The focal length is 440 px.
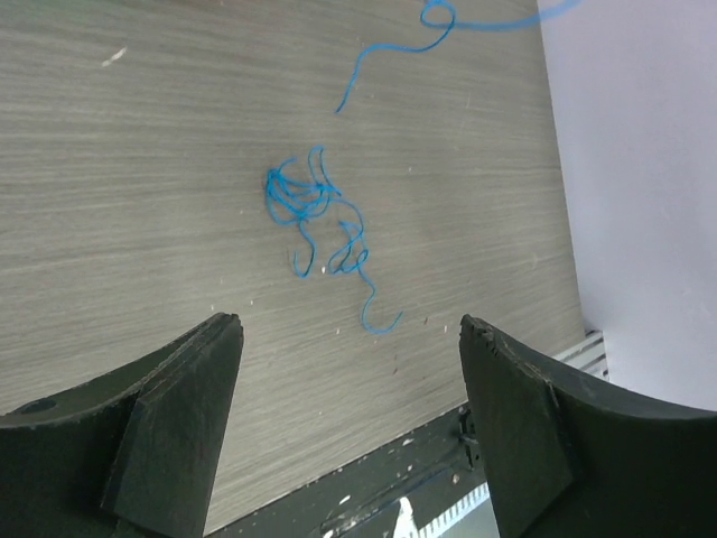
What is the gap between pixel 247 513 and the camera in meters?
0.361

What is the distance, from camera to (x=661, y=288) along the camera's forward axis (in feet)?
2.295

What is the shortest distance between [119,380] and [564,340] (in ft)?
2.392

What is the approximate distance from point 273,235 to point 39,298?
180 mm

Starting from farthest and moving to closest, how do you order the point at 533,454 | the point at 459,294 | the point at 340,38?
the point at 459,294
the point at 340,38
the point at 533,454

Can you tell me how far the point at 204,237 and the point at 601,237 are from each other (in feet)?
2.199

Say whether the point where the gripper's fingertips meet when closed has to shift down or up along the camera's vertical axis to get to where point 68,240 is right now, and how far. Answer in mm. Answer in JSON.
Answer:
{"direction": "up", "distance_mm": 39}

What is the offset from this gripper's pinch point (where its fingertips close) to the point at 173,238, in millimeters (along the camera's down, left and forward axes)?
(-44, 142, 192)

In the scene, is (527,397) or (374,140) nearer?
(527,397)

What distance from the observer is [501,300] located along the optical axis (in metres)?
0.606

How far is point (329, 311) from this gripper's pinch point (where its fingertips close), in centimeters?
28.1

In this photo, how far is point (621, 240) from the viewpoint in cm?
72.9

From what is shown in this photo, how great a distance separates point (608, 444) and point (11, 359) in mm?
333

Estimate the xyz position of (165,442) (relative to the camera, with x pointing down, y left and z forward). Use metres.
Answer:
(0.035, 0.039, 0.088)

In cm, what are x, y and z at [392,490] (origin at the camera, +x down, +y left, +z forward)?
(22.9, -3.5, 45.7)

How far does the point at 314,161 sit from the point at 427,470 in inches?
14.01

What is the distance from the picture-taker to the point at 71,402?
0.074 m

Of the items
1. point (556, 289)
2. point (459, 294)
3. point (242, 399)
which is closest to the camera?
point (242, 399)

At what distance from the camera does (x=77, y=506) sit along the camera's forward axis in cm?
6.4

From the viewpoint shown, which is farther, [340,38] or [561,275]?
[561,275]

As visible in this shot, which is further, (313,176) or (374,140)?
(374,140)

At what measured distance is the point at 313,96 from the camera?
43.5 cm

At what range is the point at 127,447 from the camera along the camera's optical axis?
74 mm

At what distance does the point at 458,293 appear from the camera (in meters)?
0.550

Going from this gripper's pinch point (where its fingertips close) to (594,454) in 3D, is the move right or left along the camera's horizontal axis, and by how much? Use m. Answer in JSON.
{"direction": "right", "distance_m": 0.039}

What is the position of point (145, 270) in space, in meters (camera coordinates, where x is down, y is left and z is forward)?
(-0.001, 0.160, 0.327)

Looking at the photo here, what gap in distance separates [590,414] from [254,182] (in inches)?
14.19
